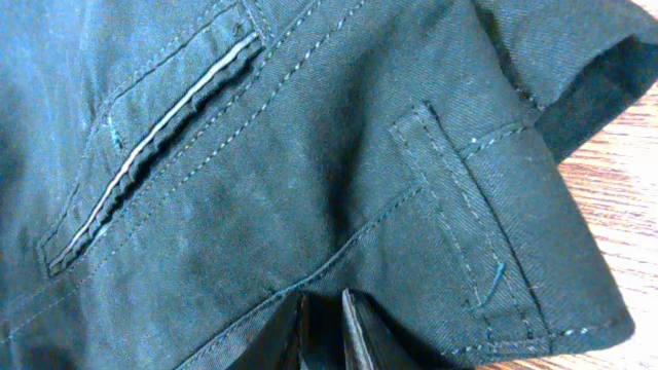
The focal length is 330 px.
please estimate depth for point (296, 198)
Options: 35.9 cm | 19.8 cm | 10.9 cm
10.9 cm
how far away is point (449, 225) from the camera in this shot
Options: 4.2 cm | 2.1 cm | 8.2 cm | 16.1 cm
8.2 cm
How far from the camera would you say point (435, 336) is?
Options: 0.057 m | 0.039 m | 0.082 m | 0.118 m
0.082 m
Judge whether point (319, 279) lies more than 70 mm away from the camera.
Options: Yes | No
Yes
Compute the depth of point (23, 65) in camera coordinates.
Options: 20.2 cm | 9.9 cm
20.2 cm
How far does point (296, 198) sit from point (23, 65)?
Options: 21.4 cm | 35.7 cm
21.4 cm
